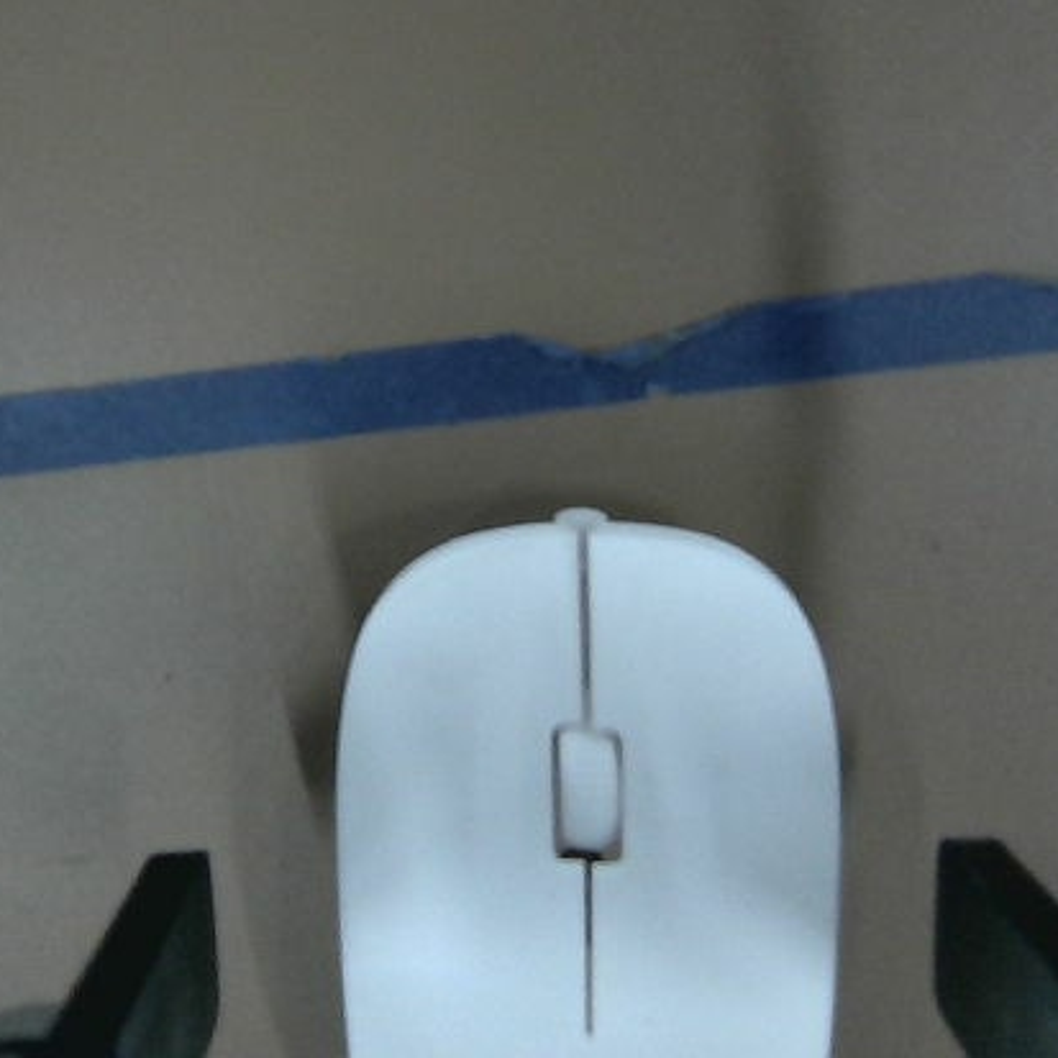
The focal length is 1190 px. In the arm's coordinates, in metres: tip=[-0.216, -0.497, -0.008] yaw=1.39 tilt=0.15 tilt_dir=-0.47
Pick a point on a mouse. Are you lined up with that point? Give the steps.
Mouse: at (590, 736)
Where the gripper would land: (566, 872)
Gap right in the picture ≈ 0.002 m
Gap up in the picture ≈ 0.032 m
Picture right, in the arm's axes = (cos(yaw), sin(yaw)) = (cos(1.39), sin(1.39)) = (0.180, 0.984)
Picture up, in the arm's axes = (-sin(yaw), cos(yaw)) = (-0.984, 0.180)
Move = gap right × picture right + gap up × picture up = 0.002 × (0.180, 0.984) + 0.032 × (-0.984, 0.180) = (-0.031, 0.008) m
Goal = tip + move = (-0.216, -0.497) + (-0.031, 0.008) = (-0.247, -0.489) m
Distance to move = √((-0.031)² + 0.008²) = 0.032 m
Lined up (within 0.02 m)? 0.032 ≥ 0.02, so no
